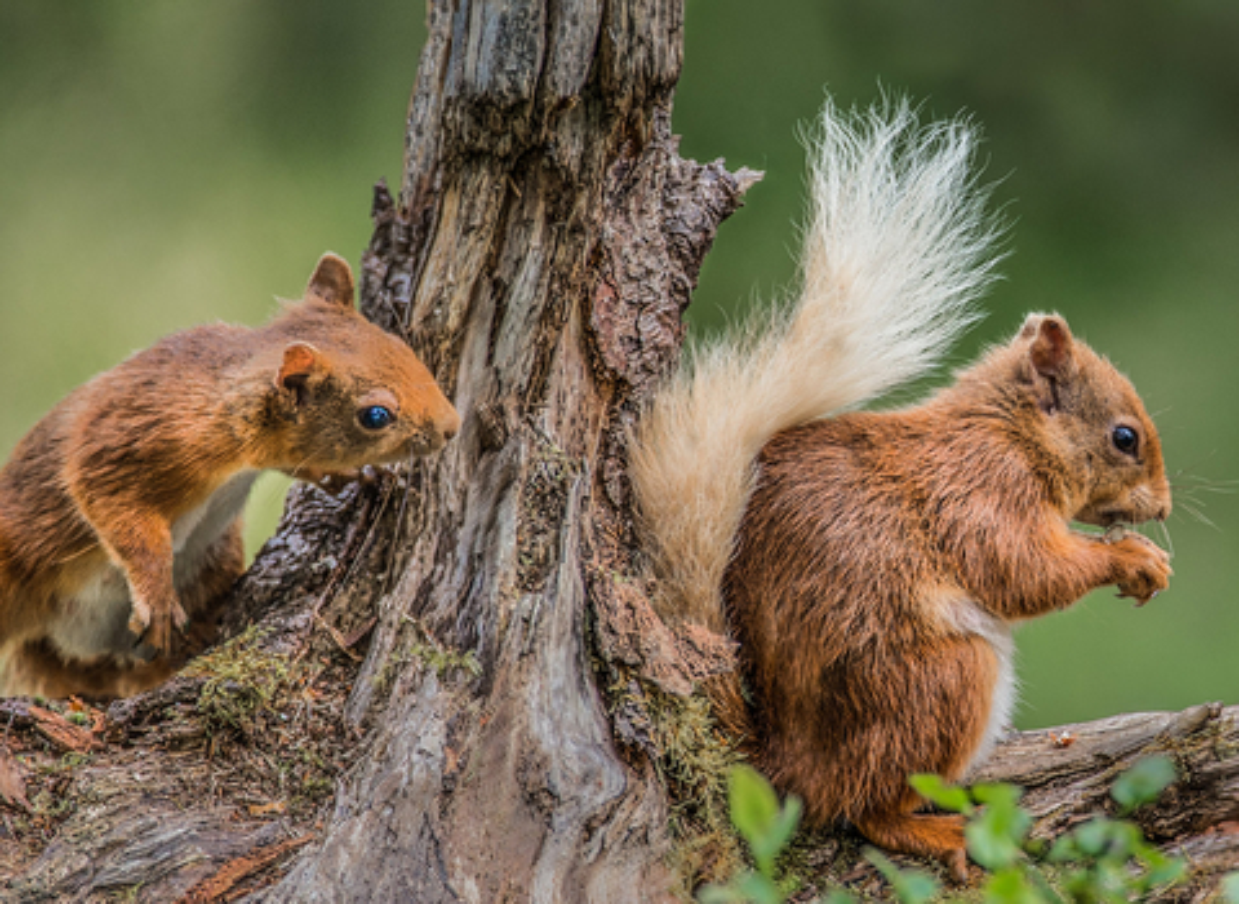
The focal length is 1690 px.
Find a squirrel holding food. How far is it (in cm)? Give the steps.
Pixel: (889, 492)
Edges: (866, 832), (904, 104)
Span in the image = √((904 - 866)² + (832 - 104)²) = 729 px
Real span ≈ 22.5 cm
Depth = focal length × real span / span in the image = 1690 × 22.5 / 729 = 52.2 cm
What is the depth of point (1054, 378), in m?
0.56
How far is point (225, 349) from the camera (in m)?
0.52
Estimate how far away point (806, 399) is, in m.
0.53
